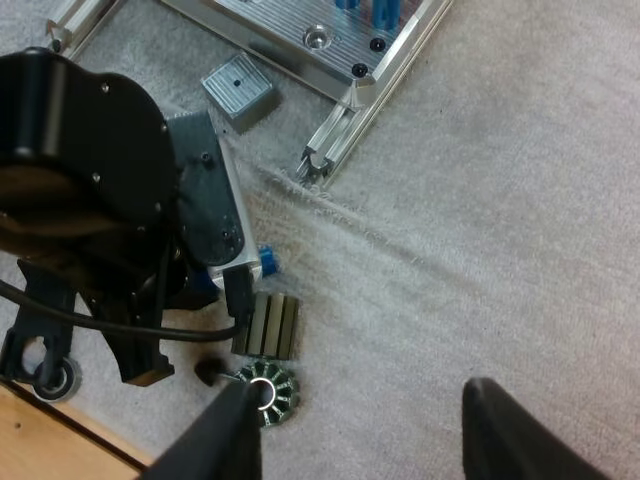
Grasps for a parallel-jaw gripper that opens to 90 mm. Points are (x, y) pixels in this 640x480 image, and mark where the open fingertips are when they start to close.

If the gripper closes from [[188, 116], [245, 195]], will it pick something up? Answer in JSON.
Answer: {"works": false, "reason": "misses"}

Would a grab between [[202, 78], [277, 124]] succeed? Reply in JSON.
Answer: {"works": true}

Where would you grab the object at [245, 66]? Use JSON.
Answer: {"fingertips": [[202, 70], [266, 141]]}

